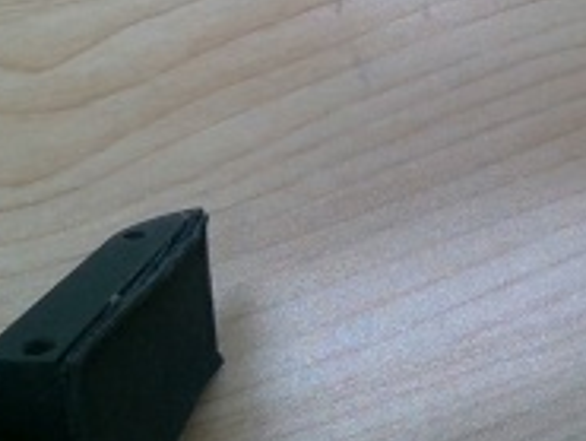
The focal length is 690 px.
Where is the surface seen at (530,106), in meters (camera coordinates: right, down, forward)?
(0.042, -0.020, 0.117)

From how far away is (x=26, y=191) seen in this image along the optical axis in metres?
0.124

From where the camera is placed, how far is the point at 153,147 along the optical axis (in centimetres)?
12.5

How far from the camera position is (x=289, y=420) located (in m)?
0.099

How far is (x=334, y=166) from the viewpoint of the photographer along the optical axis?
11.8 centimetres

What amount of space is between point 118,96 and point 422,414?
0.078 meters

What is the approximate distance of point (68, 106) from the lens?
0.132 m

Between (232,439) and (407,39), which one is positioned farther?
(407,39)

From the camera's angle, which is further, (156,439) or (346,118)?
(346,118)

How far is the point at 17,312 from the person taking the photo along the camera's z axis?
0.115 metres

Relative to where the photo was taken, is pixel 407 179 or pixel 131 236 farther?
pixel 407 179

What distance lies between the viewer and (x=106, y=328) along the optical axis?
71 mm

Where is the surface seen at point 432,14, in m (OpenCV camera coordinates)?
(0.027, -0.040, 0.130)

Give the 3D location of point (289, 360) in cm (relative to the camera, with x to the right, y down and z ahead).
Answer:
(0.0, 2.0, 10.3)

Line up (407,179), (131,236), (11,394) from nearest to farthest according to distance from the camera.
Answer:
(11,394)
(131,236)
(407,179)

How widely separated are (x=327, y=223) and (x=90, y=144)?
0.147 feet

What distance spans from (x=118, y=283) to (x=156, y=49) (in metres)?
0.070

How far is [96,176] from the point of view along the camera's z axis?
0.407 feet

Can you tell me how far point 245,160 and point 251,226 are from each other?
0.013m

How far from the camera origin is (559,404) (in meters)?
0.093

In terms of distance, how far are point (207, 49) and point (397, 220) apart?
2.02 inches

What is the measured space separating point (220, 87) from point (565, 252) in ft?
0.223

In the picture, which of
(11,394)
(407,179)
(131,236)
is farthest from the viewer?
(407,179)
